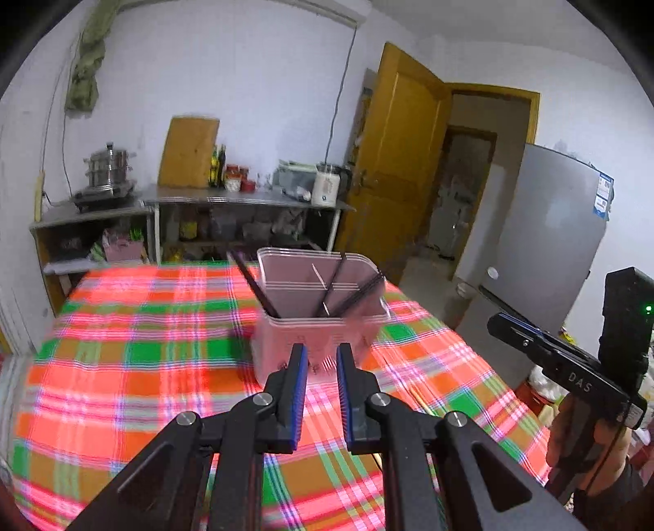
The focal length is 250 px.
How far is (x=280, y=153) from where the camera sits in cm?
151.2

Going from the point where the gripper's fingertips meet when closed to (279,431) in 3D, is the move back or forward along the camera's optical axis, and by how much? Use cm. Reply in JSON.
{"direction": "back", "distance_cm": 6.2}

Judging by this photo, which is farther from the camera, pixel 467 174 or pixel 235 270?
pixel 467 174

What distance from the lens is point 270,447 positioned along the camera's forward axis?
66 mm

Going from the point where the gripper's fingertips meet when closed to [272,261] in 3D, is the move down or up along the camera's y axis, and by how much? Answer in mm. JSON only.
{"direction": "up", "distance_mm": 64}

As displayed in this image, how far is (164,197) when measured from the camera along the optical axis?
96.8cm

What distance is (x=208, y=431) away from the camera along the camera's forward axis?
63 mm

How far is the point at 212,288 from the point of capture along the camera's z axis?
454 mm

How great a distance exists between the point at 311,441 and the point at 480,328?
114.8 centimetres

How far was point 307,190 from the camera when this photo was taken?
4.853 ft

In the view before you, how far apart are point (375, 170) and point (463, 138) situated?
2.382 metres

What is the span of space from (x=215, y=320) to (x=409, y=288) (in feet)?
7.529

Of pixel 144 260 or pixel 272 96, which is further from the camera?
pixel 272 96

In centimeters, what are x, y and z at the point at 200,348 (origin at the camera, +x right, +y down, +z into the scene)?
(-16.7, 8.5, 30.4)

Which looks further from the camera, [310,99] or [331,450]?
[310,99]

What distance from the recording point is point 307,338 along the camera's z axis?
0.846 ft

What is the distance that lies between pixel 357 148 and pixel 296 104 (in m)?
0.524

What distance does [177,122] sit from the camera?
1065mm

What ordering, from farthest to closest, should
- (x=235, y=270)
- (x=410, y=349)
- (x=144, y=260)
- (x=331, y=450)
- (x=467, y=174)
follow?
(x=467, y=174) > (x=144, y=260) > (x=235, y=270) > (x=410, y=349) > (x=331, y=450)

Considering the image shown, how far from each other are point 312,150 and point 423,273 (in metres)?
2.014

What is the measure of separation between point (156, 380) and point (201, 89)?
5.311 feet

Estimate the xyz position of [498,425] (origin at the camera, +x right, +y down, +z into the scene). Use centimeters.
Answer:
(26.8, 21.4, 27.0)

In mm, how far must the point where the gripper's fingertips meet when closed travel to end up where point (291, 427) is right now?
62

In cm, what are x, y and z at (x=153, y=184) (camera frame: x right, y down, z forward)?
(-105.1, -62.6, 119.6)

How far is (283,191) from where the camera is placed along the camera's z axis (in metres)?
1.492

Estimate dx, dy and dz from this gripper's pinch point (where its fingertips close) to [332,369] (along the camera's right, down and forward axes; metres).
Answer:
(0.010, 0.071, 0.177)

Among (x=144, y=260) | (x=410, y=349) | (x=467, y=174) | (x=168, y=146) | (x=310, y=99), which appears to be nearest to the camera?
(x=410, y=349)
